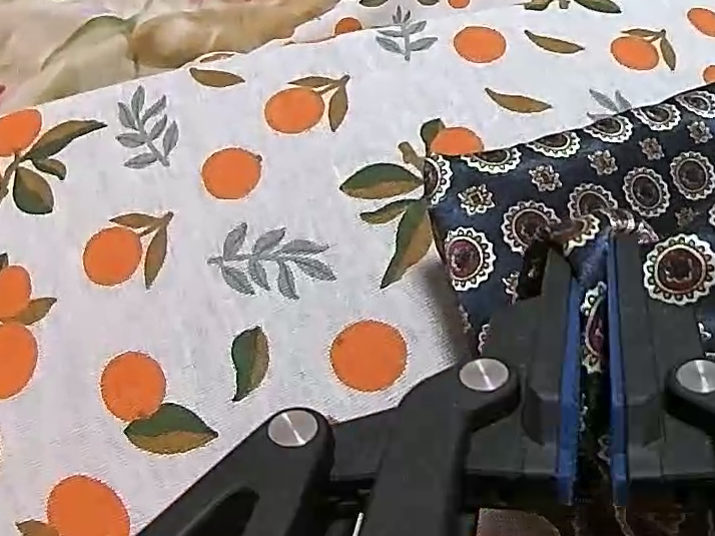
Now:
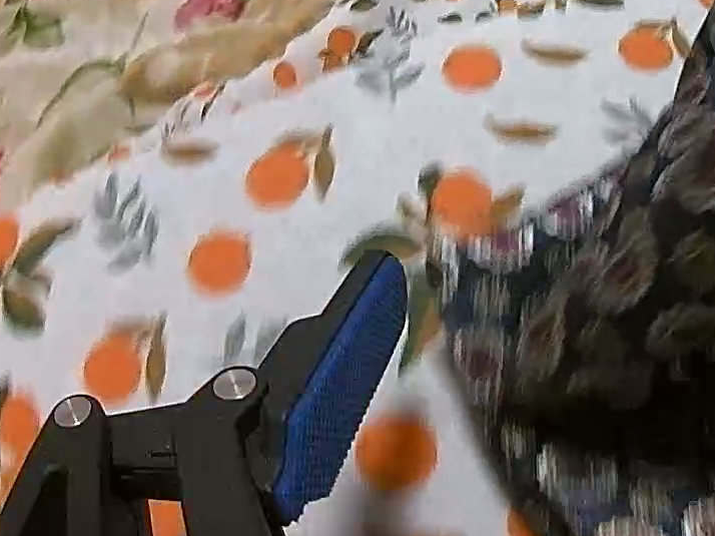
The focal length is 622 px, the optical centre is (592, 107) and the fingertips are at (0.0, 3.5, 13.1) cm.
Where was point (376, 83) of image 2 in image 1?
[392, 44]
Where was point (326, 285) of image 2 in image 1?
[327, 205]
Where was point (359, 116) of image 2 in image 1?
[374, 69]
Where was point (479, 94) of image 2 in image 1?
[483, 67]
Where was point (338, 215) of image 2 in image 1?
[345, 149]
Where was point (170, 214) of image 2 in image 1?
[190, 128]
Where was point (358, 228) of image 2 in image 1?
[361, 162]
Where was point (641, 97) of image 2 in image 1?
[626, 91]
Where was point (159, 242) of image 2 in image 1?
[177, 150]
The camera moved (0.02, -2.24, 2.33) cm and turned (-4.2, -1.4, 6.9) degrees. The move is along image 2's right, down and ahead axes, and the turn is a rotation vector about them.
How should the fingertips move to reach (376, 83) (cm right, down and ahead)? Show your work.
Same point in image 1: (392, 44)
Lens distortion: small
Corrected for the turn = (392, 44) rotated by (4.2, 1.4, -6.9) degrees = (398, 22)
Parallax in y = 22 - 83 = -61 px
Pixels from centre = 22 - 107 = -85 px
Depth = (focal length * move down - pixels from centre * move ahead) / parallax = (622 * (-2.24) - (-85) * 2.33) / (-61) = (-1393.28 - (-198.05)) / (-61) = -1195.23 / (-61) = 19.6 cm
Right of the camera: about -7.1 cm
Down from the camera: about -0.8 cm
Offset = (right, down, depth) - fingertips = (-7.1, -0.8, 19.6) - (0.0, 3.5, 13.1) = (-7.1, -4.3, 6.5) cm
Between the fingers? no
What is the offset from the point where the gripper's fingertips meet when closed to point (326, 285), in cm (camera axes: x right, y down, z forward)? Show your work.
Same point in image 1: (327, 205)
Lens distortion: too large to triangulate
Depth: about 15.1 cm
Right of the camera: about -7.1 cm
Down from the camera: about 4.7 cm
Offset = (right, down, depth) - fingertips = (-7.1, 4.7, 15.1) - (0.0, 3.5, 13.1) = (-7.1, 1.2, 2.0) cm
Between the fingers? no
